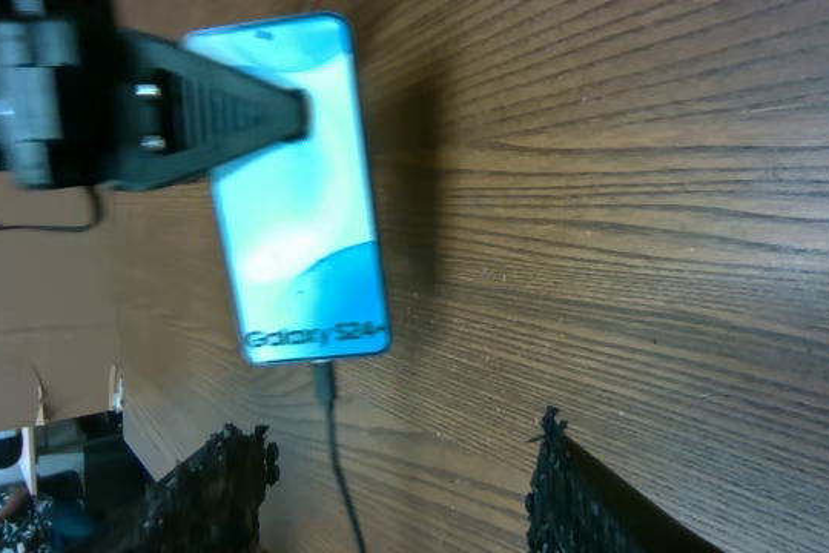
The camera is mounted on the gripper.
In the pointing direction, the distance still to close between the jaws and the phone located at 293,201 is 15.3 cm.
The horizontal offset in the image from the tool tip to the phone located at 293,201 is 5.2 cm to the left.
